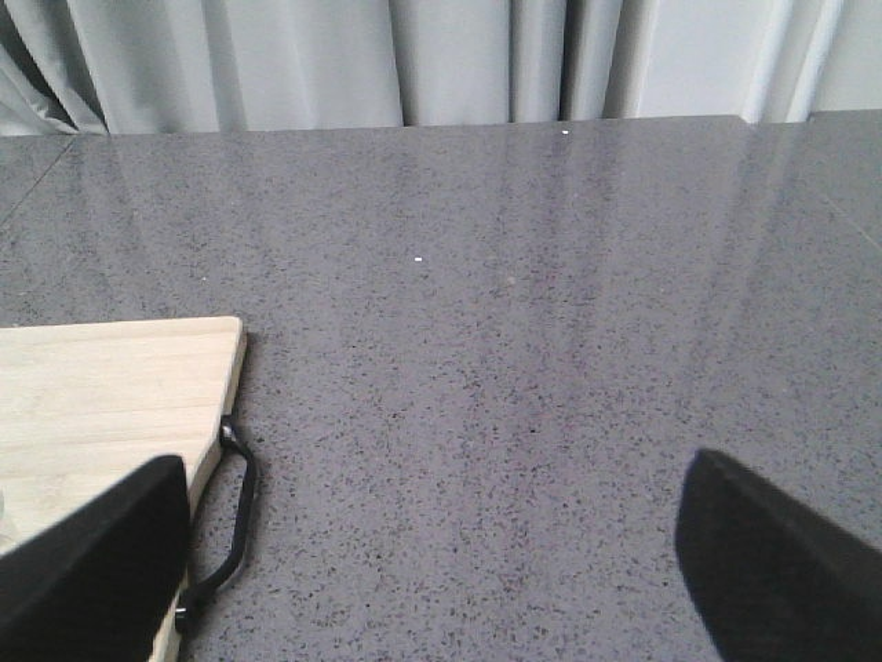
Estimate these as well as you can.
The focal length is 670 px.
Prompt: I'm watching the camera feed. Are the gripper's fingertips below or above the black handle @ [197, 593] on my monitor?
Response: above

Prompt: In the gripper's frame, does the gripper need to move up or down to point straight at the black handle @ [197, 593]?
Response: down

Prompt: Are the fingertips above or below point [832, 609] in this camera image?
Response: above

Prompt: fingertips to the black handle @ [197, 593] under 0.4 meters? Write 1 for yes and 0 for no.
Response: 1

